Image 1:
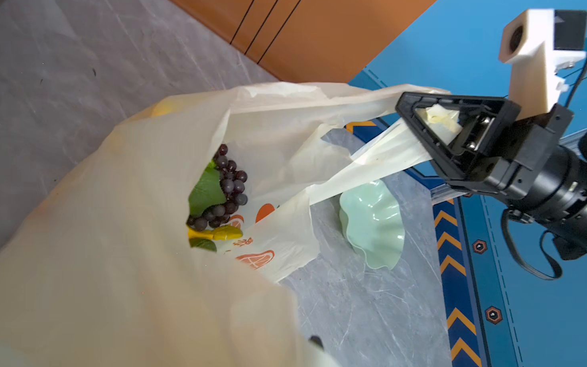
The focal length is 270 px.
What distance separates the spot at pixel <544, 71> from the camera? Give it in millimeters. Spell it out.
two hundred millimetres
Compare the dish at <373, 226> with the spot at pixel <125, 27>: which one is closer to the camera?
the spot at pixel <125, 27>
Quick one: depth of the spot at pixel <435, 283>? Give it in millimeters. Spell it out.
eight hundred two millimetres
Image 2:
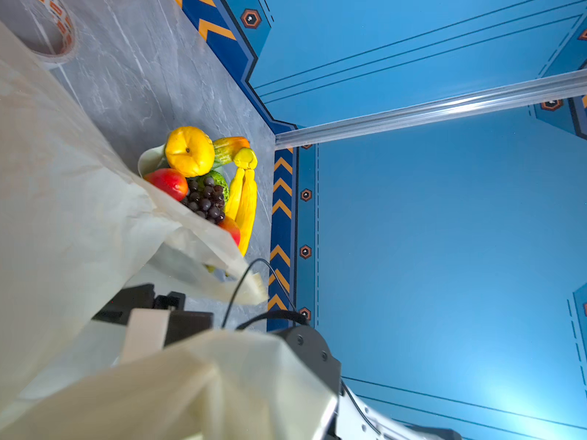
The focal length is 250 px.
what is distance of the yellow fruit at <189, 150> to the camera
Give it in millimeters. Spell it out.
three hundred forty-five millimetres
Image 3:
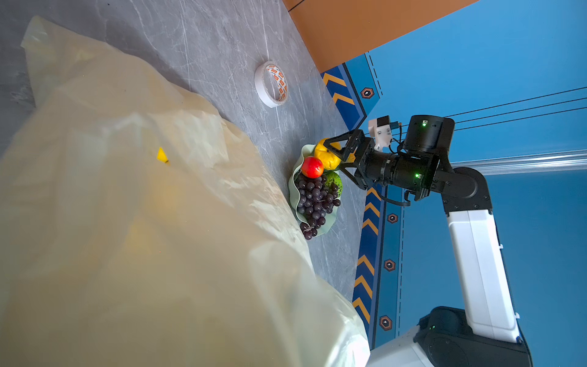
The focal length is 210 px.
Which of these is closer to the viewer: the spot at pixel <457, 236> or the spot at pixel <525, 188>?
the spot at pixel <457, 236>
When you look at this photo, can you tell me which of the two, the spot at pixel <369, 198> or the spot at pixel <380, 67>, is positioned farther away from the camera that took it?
the spot at pixel <369, 198>
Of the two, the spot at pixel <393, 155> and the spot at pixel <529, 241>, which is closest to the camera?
the spot at pixel <393, 155>
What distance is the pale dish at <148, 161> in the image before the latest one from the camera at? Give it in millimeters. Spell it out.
three hundred twenty-nine millimetres
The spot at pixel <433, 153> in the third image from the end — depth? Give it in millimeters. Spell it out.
two hundred twenty-four millimetres
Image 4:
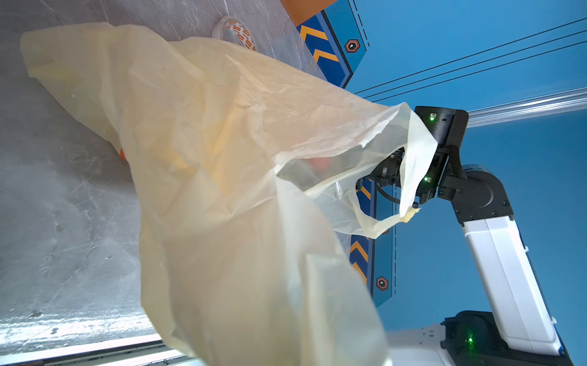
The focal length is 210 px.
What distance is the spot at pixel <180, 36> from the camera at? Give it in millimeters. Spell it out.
three hundred twenty-six millimetres
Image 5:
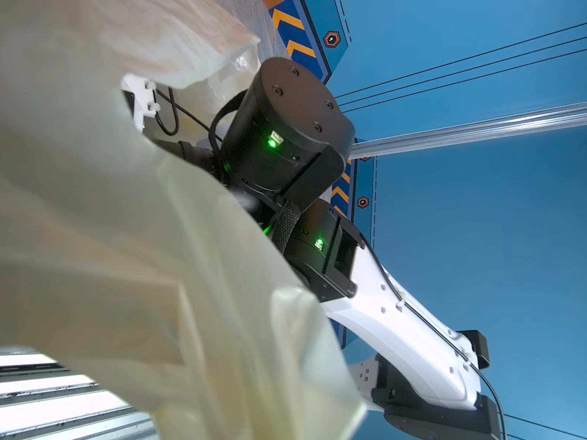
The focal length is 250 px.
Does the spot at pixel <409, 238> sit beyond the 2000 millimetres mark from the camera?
no
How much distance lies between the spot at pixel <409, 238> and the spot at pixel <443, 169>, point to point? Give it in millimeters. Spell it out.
two hundred sixty millimetres
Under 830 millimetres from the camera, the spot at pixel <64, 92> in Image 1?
yes
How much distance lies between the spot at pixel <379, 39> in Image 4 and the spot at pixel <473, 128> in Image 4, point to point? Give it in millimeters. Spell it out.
five hundred thirteen millimetres
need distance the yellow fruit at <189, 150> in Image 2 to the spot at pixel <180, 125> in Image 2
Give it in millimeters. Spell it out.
one hundred sixty-one millimetres
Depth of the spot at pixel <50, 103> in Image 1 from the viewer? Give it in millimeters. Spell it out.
three hundred ninety-four millimetres
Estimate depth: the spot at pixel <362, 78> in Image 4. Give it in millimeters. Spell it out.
seven hundred forty-five millimetres
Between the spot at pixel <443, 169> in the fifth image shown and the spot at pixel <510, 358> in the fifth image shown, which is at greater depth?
the spot at pixel <443, 169> in the fifth image shown
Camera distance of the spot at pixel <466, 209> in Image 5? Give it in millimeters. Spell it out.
eight hundred forty-six millimetres
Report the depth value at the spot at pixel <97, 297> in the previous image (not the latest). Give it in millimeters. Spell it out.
two hundred thirty-five millimetres
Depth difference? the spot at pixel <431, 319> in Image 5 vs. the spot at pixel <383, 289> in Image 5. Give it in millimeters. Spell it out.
thirty-seven millimetres
